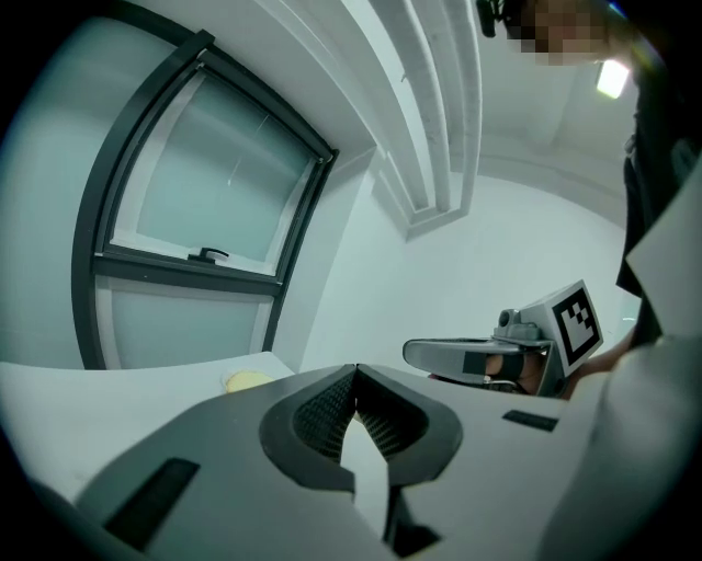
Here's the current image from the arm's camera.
- Measure how far the bread located at (247, 381) and the spot at (239, 359) are from each other. I need it in m. Use a full sentence.
- The real-world distance between the bread located at (247, 381) and the spot at (239, 359) is approximately 0.104m.
- Tell me if the bread located at (247, 381) is farther away than the spot at (384, 187). True or false?
- False.
- What depth would a depth sensor at the camera report for the spot at (450, 252)? I need it in m. Use a full sentence.
- Measured from the camera, the spot at (450, 252) is 1.350m away.
- how far away is the spot at (264, 231) from the camera in this shot
I need it in m. Use a full sentence.
- The camera is separated from the spot at (264, 231) by 0.763m.
- Who's farther from the camera here, the spot at (239, 359) or the spot at (432, 288)? Use a full sentence.
- Between the spot at (239, 359) and the spot at (432, 288), the one lying at greater depth is the spot at (432, 288).
- Can you tell how far the spot at (351, 367) is from the camera? I need it in m. Use a full sentence.
- From where the picture was taken, the spot at (351, 367) is about 0.101m away.
- What distance is the spot at (421, 292) from the camera at? I need it in m. Use a full sentence.
- The depth of the spot at (421, 292) is 1.425m.
